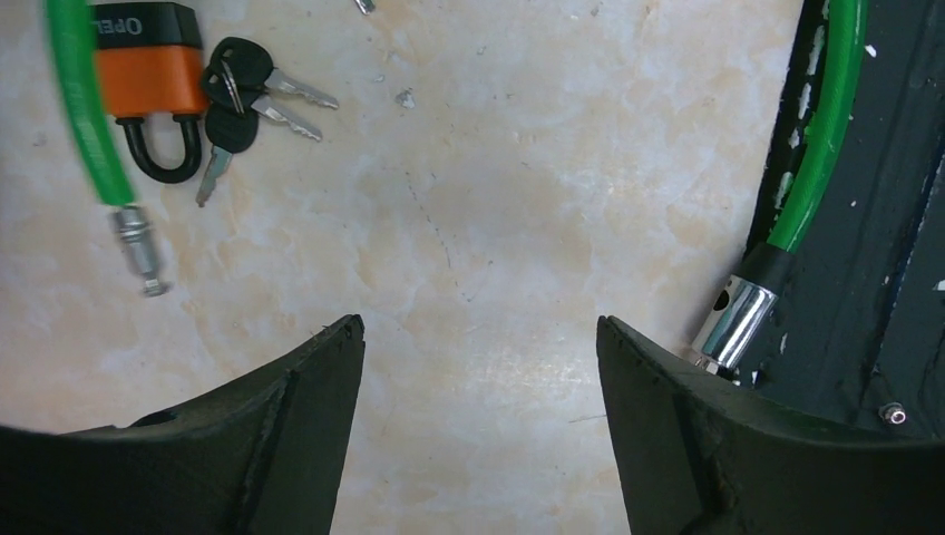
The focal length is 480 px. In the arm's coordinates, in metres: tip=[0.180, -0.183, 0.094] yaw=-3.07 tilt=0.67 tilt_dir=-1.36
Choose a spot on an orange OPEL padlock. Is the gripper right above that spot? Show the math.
Orange OPEL padlock: at (148, 58)
Going straight down, the gripper lands at: (500, 270)
Gap right in the image ≈ -0.143 m
Gap up in the image ≈ 0.092 m
Image right, in the arm's axes = (cos(yaw), sin(yaw)) = (cos(-3.07), sin(-3.07)) = (-0.997, -0.072)
Image up, in the arm's axes = (-sin(yaw), cos(yaw)) = (0.072, -0.997)
Move = gap right * image right + gap up * image up = -0.143 * (-0.997, -0.072) + 0.092 * (0.072, -0.997) = (0.149, -0.081) m
Goal = tip + move = (0.180, -0.183) + (0.149, -0.081) = (0.329, -0.264) m
Distance to move = sqrt(0.149^2 + (-0.081)^2) = 0.170 m
Lined up (within 0.02 m)? 0.170 >= 0.02, so no
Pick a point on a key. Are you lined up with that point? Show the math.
Key: at (231, 128)
Going straight down, the gripper lands at: (500, 270)
Gap right in the image ≈ -0.122 m
Gap up in the image ≈ 0.066 m
Image right, in the arm's axes = (cos(yaw), sin(yaw)) = (cos(-3.07), sin(-3.07)) = (-0.997, -0.072)
Image up, in the arm's axes = (-sin(yaw), cos(yaw)) = (0.072, -0.997)
Move = gap right * image right + gap up * image up = -0.122 * (-0.997, -0.072) + 0.066 * (0.072, -0.997) = (0.126, -0.057) m
Goal = tip + move = (0.180, -0.183) + (0.126, -0.057) = (0.306, -0.240) m
Distance to move = sqrt(0.126^2 + (-0.057)^2) = 0.138 m
Lined up (within 0.02 m)? 0.138 >= 0.02, so no
